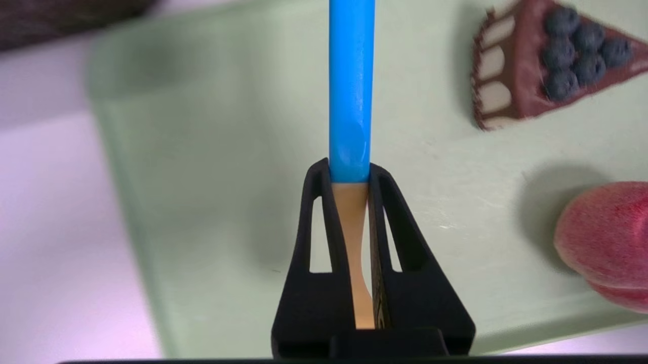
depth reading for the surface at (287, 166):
222mm
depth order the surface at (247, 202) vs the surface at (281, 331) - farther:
the surface at (247, 202)
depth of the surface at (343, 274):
81mm
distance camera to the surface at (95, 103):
222mm
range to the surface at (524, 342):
229mm
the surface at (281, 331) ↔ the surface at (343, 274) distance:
21mm
